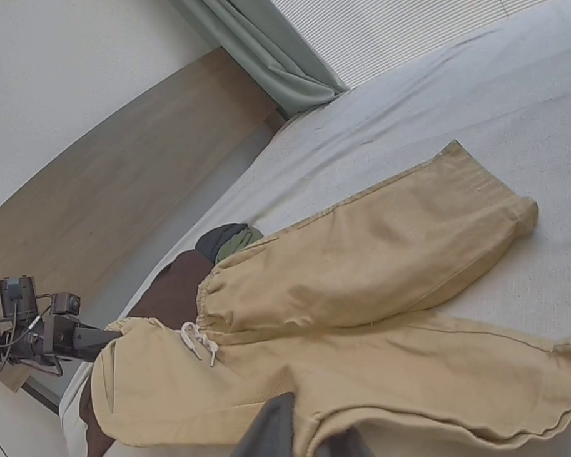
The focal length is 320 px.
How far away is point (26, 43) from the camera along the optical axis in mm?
881

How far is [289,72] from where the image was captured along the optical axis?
1.264 m

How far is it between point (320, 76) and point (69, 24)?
102.8cm

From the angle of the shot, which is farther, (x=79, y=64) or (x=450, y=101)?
(x=79, y=64)

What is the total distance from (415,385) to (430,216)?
0.202m

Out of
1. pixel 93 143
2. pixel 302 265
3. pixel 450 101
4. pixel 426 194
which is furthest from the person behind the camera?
pixel 93 143

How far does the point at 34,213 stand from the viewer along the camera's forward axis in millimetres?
841

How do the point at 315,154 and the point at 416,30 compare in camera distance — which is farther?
the point at 416,30

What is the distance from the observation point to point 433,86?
2.238 feet

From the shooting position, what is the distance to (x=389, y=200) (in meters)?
0.424

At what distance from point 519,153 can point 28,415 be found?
4.283ft

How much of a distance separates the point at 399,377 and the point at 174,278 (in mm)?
515

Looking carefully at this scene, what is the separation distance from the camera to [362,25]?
1.121 metres

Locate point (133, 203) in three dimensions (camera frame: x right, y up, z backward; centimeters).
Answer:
(-51.1, 8.2, -103.4)

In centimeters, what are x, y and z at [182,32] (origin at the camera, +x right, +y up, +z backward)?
(-45.9, 86.3, -127.1)

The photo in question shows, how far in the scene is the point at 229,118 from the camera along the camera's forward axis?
1.322 meters

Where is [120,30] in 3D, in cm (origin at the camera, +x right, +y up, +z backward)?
(-67.1, 79.0, -110.4)

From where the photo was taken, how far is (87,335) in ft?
1.252

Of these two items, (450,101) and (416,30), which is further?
(416,30)

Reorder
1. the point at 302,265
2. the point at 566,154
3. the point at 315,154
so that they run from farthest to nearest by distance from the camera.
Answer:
the point at 315,154
the point at 302,265
the point at 566,154

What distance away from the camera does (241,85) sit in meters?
1.384

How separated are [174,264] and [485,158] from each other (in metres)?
0.621

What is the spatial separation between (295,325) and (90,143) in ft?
3.266
